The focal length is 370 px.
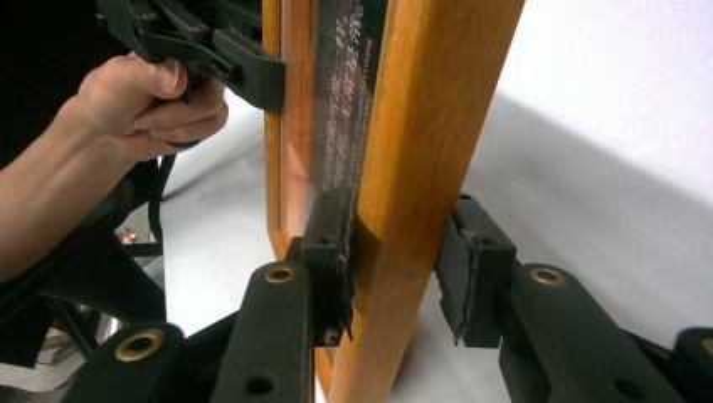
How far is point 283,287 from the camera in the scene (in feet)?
0.216

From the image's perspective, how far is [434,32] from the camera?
2.44 inches

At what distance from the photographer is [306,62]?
0.110 meters

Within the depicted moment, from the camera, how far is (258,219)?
27.7 centimetres

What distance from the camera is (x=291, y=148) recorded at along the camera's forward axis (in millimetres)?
154

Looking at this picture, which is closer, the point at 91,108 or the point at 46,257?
the point at 91,108

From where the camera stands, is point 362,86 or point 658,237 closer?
point 362,86

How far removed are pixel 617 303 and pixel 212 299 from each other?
0.228 meters

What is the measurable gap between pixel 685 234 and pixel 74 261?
1.525 ft

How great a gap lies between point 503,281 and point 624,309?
105mm

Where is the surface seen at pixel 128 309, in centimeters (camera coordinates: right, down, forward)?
(-28.5, 13.7, 45.5)

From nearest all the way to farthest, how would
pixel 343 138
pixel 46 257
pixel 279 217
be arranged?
pixel 343 138 → pixel 279 217 → pixel 46 257

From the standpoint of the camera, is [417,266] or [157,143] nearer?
[417,266]

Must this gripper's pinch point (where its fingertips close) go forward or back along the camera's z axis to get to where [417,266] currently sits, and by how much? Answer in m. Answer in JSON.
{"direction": "back", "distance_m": 0.023}

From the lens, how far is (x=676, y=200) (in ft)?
0.509

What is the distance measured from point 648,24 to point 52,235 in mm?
471

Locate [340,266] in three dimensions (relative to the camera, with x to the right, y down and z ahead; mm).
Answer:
(-3, 13, 75)

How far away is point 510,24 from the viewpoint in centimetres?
6.6

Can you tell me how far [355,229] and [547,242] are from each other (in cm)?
12.2

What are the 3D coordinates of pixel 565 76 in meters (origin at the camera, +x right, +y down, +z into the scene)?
(0.129, -0.077, 0.224)

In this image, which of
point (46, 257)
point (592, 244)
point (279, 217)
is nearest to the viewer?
point (592, 244)

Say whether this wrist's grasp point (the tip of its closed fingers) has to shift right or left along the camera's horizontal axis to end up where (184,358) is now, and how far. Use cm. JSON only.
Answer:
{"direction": "left", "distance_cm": 3.6}

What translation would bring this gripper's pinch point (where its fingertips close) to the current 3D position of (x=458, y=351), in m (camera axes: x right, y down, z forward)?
(0.036, 0.060, 0.047)

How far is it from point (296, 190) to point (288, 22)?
2.56 inches

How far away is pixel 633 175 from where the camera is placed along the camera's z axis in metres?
0.170

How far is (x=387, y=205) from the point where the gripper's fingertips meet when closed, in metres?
0.036

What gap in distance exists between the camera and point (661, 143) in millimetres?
173
